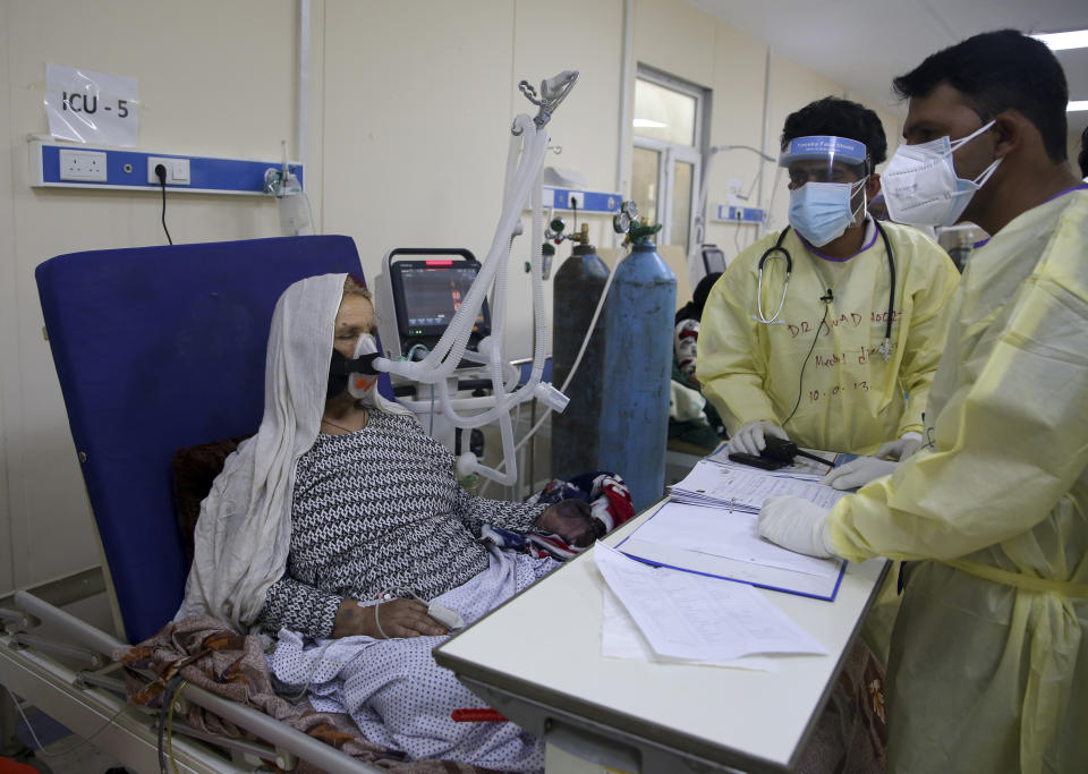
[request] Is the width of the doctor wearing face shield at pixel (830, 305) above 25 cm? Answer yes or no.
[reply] Yes
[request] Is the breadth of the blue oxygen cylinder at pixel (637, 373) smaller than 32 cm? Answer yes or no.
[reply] Yes
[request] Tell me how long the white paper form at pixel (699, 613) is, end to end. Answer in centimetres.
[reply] 33
